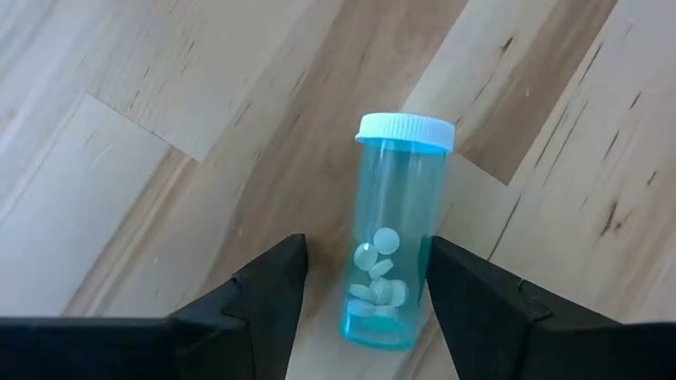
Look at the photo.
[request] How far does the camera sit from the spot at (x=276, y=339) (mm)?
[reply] 69 mm
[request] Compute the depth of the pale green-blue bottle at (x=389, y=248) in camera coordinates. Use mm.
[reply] 98 mm
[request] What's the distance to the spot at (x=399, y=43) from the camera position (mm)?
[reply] 111 mm
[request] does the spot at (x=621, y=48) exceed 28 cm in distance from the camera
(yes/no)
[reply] no
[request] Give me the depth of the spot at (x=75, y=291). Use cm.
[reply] 10.7 cm
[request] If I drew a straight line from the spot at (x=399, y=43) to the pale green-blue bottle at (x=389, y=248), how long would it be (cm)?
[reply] 6.6 cm
